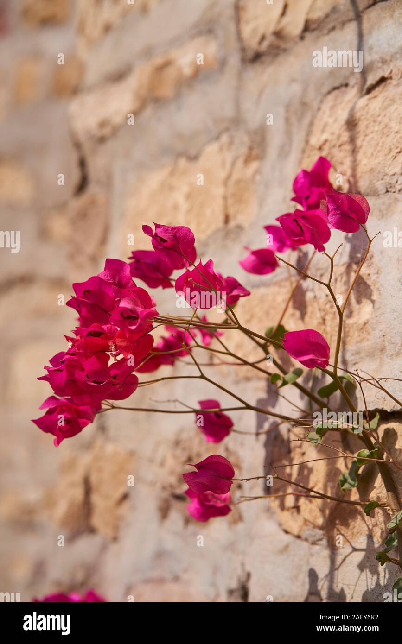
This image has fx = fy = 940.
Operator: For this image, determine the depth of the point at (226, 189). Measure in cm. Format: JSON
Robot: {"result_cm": 80.7}
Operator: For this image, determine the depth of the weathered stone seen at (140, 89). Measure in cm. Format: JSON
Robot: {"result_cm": 93.6}
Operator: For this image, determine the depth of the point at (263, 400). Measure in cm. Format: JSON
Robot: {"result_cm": 74.4}
